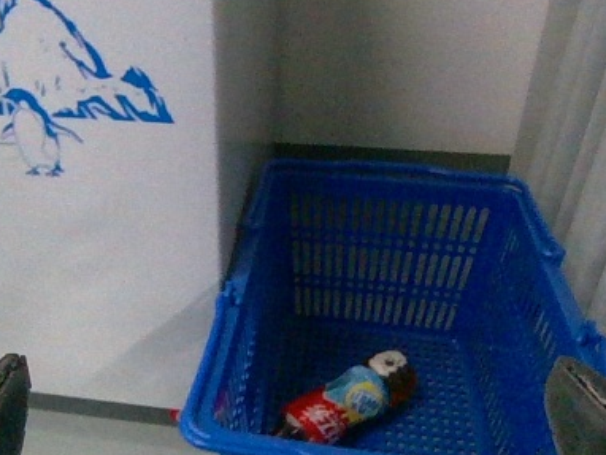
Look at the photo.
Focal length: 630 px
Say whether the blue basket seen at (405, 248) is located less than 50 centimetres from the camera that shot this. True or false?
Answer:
false
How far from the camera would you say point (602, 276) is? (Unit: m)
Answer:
0.739 metres
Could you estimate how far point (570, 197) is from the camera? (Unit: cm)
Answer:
82.6 centimetres
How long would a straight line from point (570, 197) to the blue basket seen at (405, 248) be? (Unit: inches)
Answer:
8.2 inches
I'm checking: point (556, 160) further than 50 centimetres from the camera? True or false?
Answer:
true
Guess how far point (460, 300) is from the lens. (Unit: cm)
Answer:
88.8 centimetres
